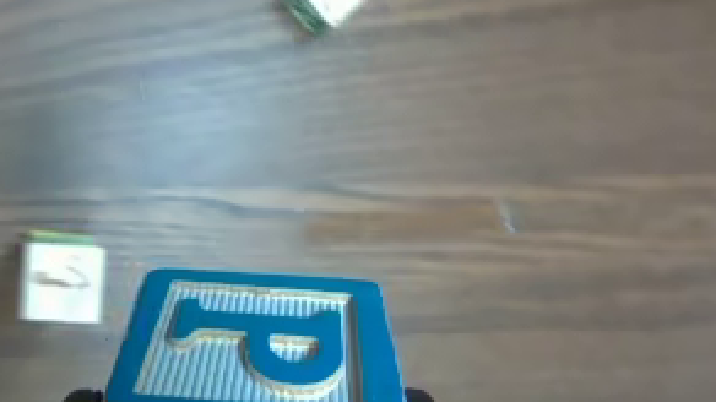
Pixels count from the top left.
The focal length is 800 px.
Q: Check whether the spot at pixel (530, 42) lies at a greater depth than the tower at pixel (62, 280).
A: yes
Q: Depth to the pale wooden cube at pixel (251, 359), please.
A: approximately 8.5 centimetres
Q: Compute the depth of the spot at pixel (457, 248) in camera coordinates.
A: approximately 46.6 centimetres
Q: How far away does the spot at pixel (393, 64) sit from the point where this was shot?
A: approximately 45.6 centimetres
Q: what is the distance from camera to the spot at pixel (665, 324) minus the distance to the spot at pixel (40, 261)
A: approximately 21.8 centimetres
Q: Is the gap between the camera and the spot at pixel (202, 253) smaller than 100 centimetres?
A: yes
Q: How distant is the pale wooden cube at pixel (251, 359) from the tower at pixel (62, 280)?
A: approximately 23.9 centimetres
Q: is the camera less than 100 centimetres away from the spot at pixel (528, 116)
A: yes
